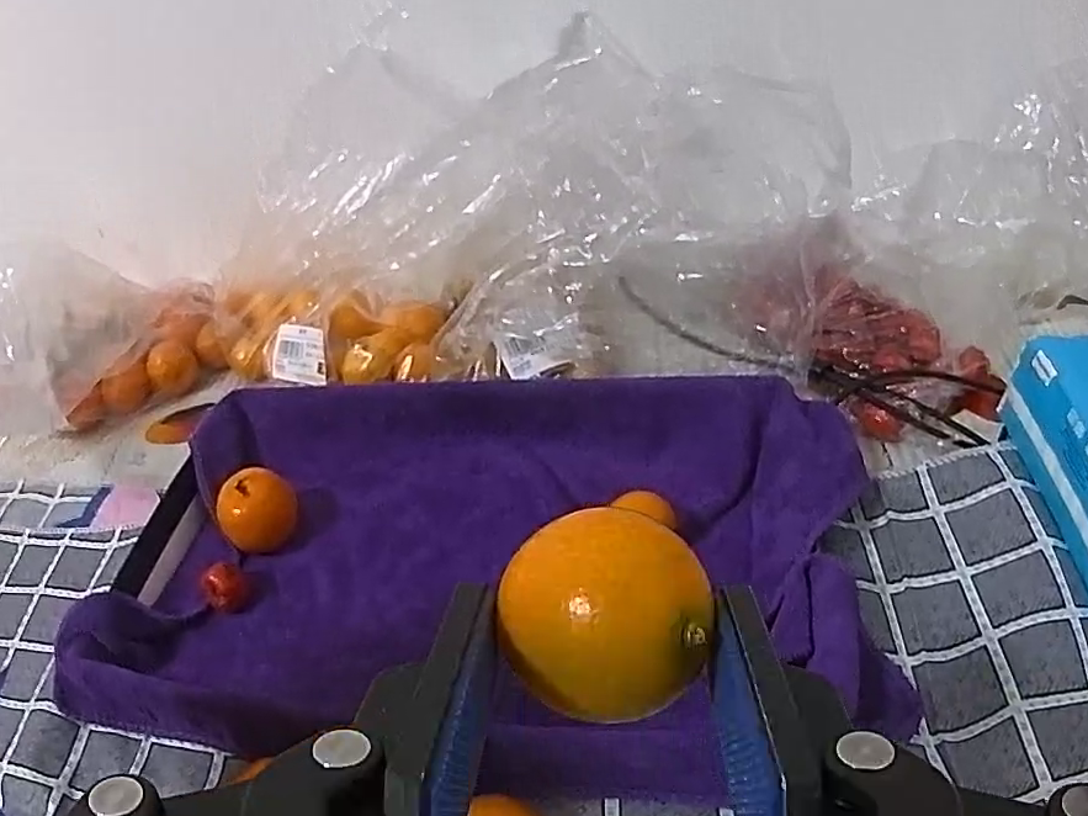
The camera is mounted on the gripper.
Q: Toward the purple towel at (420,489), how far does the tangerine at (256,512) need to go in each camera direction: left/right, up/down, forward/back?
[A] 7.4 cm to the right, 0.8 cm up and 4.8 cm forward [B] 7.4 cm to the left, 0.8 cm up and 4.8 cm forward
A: [A] 7.4 cm to the right, 0.8 cm up and 4.8 cm forward
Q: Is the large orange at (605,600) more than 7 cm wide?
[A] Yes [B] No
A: [B] No
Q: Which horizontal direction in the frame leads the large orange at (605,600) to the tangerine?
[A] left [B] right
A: [A] left
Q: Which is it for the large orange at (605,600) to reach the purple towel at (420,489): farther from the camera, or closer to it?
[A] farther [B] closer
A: [A] farther
